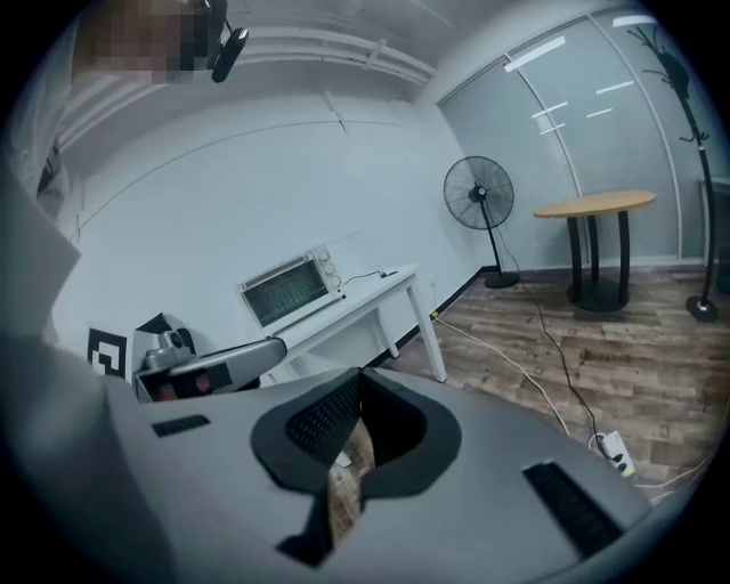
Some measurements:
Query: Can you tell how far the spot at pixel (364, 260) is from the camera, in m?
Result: ~1.33 metres
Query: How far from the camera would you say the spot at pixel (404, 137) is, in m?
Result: ~1.53 metres
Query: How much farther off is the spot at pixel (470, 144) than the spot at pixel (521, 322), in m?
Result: ~0.44 metres
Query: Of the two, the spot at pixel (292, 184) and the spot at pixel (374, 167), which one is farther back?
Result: The spot at pixel (374, 167)
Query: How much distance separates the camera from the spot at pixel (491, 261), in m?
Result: ~2.00 metres
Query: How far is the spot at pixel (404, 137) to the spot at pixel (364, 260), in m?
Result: ~1.53 metres
